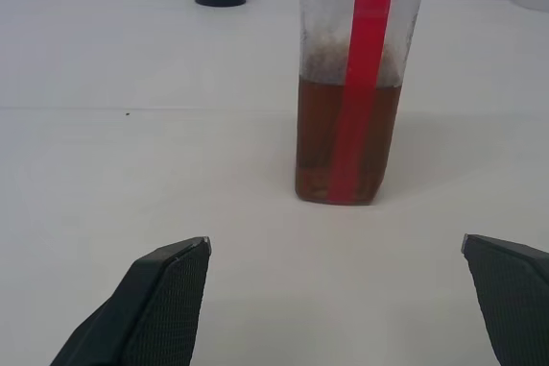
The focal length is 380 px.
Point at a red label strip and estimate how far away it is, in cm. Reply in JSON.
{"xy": [371, 1], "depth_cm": 13.3}
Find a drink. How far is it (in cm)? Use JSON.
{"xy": [321, 98], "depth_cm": 15.6}
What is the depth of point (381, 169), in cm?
17.5
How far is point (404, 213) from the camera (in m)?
0.19
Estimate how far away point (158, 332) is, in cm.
6.8
